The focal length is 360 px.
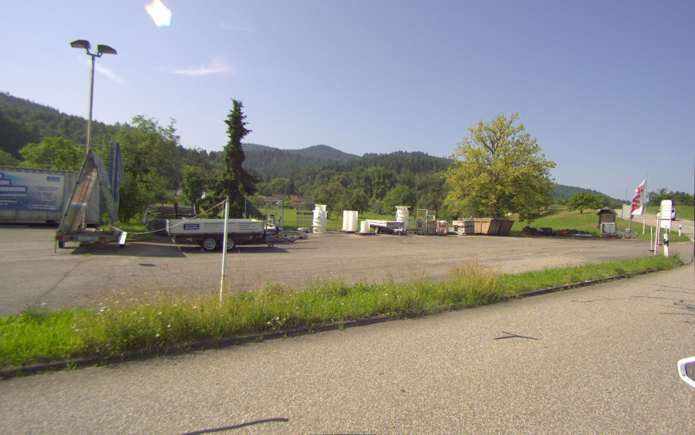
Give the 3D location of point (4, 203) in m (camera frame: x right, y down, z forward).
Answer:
(-16.32, -0.75, 16.85)

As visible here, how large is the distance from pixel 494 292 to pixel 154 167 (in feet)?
131

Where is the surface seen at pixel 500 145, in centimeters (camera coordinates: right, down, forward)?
(1303, -621, 3102)

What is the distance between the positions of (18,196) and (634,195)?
153 ft

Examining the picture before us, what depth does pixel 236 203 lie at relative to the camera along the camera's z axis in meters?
23.6

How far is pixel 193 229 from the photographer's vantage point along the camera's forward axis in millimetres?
11894

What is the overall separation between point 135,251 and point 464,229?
24.9m

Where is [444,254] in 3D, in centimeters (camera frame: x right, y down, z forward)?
(370, 129, 1397)

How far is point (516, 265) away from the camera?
12130mm

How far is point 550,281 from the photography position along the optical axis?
28.4 feet

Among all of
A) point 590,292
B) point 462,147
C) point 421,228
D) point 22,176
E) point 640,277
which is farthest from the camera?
point 462,147

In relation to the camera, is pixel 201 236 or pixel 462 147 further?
pixel 462 147

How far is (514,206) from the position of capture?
32771 mm

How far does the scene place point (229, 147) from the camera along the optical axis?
24.0 m

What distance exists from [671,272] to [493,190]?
915 inches

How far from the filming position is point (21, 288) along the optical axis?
241 inches

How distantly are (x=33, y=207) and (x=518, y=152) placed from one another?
3303cm

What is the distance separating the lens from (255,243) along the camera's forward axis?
569 inches

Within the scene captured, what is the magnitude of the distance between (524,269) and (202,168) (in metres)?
28.8

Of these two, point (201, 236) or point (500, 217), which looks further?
point (500, 217)

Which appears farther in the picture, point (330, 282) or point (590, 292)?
point (590, 292)

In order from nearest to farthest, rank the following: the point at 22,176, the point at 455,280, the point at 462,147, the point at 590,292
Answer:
the point at 455,280 < the point at 590,292 < the point at 22,176 < the point at 462,147

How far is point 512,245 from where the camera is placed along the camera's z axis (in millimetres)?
19120
